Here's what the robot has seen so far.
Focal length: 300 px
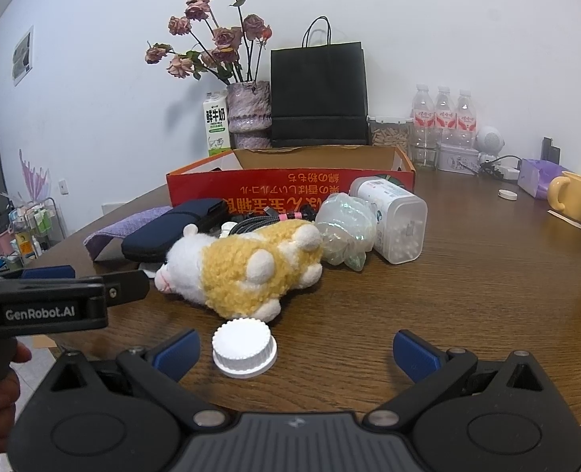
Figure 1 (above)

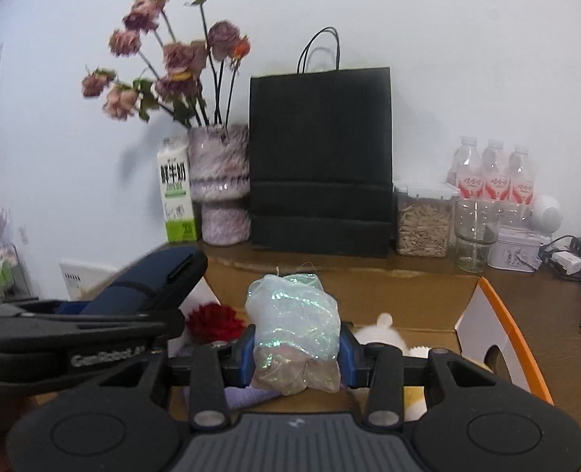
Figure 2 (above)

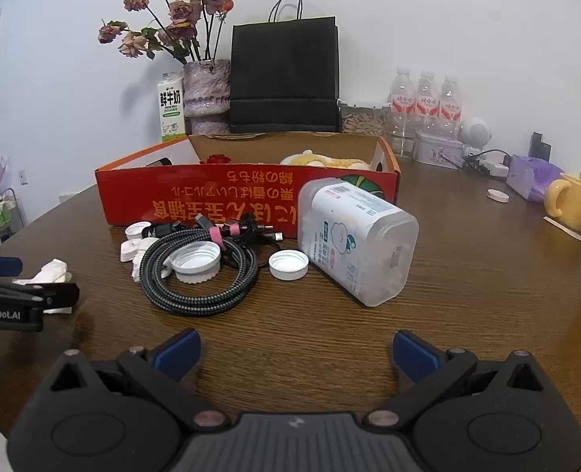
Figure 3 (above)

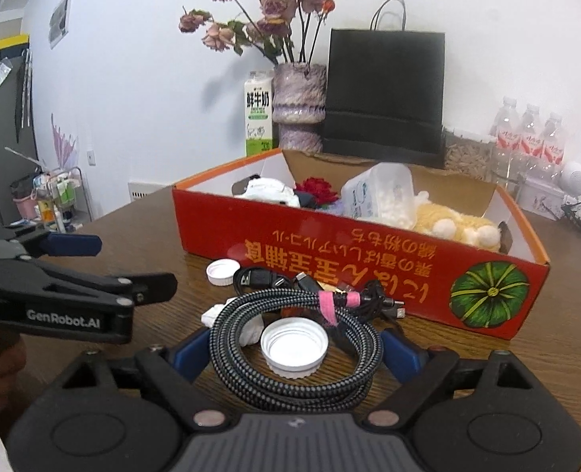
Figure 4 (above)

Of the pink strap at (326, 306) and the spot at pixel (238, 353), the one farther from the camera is the pink strap at (326, 306).
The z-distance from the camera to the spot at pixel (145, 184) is one hundred twenty centimetres.
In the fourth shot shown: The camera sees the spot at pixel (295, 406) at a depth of ten centimetres.
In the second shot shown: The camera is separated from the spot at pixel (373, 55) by fifty-one centimetres.
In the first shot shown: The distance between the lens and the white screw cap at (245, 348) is sixteen centimetres.
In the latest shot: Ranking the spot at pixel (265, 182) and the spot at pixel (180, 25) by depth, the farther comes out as the spot at pixel (180, 25).
